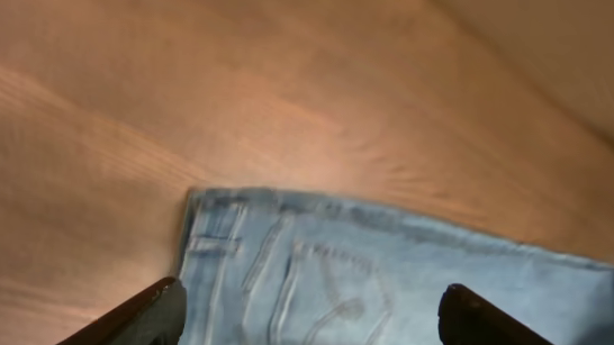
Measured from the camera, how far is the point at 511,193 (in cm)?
56.2

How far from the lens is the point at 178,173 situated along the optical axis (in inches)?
15.06

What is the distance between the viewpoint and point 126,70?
0.371 m

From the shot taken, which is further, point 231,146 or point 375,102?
point 375,102

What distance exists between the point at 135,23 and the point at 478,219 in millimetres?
510

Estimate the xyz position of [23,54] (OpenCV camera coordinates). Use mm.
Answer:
(-263, -109, 339)

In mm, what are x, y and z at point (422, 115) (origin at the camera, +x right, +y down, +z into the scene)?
(162, -80, 506)

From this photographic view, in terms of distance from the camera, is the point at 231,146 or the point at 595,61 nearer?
the point at 231,146

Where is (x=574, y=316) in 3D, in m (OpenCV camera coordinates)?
(0.447, 0.241, 0.597)

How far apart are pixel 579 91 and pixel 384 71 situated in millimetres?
338

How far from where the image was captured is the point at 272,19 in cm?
43.3

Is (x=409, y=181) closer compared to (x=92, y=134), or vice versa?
(x=92, y=134)

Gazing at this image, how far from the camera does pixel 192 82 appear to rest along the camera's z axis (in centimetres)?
39.5

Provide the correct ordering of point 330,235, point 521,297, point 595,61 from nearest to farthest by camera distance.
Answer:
point 330,235, point 595,61, point 521,297

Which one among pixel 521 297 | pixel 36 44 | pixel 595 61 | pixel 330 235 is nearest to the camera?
pixel 36 44

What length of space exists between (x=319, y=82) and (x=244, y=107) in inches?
3.99

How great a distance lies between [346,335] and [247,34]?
376 millimetres

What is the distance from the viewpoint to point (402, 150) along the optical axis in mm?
490

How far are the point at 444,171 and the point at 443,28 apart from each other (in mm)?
213

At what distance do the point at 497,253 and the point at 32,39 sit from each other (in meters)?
0.630

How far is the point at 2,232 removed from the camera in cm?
32.6

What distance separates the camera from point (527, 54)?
540mm

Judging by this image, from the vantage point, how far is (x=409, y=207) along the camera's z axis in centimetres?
48.8
